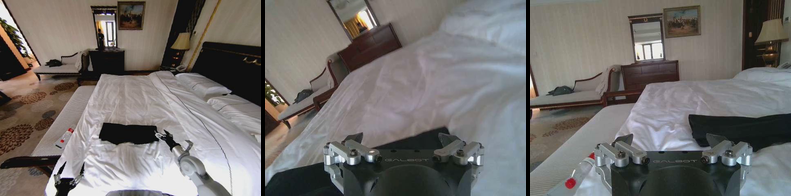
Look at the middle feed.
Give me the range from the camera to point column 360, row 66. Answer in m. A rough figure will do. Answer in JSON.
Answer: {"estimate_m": 3.16}
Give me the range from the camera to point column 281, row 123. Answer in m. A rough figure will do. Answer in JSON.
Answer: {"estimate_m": 4.42}
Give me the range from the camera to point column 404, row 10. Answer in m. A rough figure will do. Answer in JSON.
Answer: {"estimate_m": 3.13}
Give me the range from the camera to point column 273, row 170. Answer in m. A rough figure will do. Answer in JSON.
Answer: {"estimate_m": 0.60}
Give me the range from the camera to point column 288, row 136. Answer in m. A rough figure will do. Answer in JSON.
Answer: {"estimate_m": 3.18}
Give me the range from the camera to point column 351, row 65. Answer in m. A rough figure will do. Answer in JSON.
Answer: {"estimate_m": 3.16}
